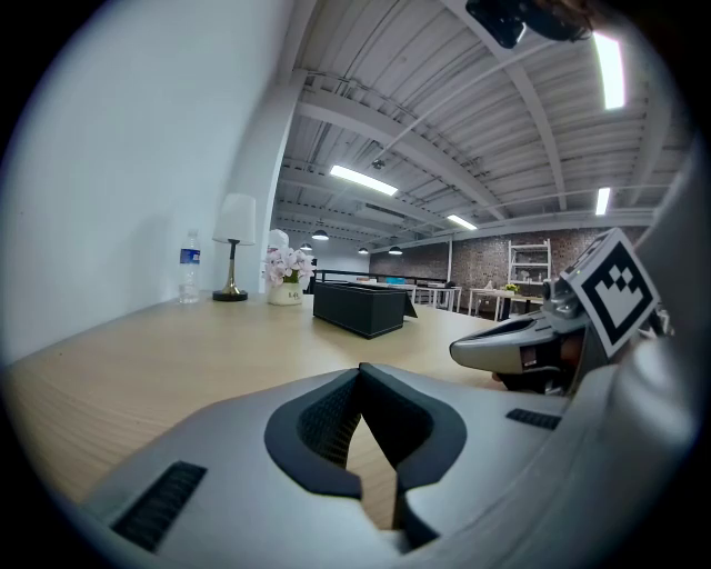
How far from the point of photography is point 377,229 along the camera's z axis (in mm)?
4651

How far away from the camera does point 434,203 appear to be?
379.7 cm

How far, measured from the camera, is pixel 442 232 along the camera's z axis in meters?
4.441

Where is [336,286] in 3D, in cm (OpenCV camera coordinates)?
(-4.8, 0.8, 37.5)

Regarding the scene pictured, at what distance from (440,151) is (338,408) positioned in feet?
10.359

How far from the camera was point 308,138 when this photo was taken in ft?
6.643

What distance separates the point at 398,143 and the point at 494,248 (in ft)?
12.034

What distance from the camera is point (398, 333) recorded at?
347 millimetres

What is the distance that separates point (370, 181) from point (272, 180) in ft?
5.711

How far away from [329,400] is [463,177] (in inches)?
137.49

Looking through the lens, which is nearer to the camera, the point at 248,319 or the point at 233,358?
the point at 233,358

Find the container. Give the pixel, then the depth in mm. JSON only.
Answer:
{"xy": [359, 307], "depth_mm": 322}

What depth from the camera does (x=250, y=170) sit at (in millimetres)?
913

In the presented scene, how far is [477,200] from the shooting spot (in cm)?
283.4

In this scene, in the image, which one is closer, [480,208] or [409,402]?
[409,402]

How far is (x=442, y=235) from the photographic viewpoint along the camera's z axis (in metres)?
4.488

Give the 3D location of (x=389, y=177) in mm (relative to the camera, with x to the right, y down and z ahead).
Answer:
(642, -2112, 3005)

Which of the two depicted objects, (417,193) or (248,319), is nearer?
(248,319)
